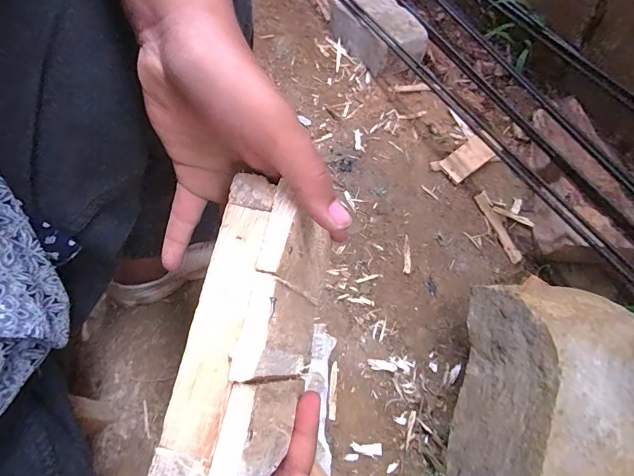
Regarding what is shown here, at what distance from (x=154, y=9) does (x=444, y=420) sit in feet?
1.742

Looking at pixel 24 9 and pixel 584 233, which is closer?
pixel 24 9

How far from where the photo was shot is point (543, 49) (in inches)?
29.82

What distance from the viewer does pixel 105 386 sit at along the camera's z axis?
543 millimetres

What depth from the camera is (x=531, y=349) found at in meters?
0.390

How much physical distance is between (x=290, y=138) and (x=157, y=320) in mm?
491

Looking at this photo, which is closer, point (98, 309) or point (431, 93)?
point (98, 309)

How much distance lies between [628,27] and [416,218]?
0.474 m

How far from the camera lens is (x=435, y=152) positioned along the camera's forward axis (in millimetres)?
715

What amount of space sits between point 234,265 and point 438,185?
560 mm

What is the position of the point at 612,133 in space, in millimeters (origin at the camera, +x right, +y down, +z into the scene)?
(528, -186, 678)

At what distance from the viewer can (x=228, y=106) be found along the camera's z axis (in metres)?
0.172

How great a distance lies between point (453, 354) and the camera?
21.18 inches

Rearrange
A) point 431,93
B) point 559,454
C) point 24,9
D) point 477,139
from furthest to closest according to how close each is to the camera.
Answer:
1. point 431,93
2. point 477,139
3. point 559,454
4. point 24,9

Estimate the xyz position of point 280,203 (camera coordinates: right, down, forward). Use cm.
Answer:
(-1.9, -1.8, 19.7)

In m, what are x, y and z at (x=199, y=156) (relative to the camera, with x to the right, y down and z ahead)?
(-0.069, -0.048, 0.223)

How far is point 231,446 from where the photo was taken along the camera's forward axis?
0.554ft

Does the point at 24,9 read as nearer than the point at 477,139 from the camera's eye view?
Yes

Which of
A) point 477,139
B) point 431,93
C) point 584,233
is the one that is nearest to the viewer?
point 584,233

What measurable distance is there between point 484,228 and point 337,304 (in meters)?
0.279

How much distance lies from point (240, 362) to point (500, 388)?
1.091ft

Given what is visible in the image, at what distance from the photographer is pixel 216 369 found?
0.573 ft

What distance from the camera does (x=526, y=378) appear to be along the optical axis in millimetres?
380
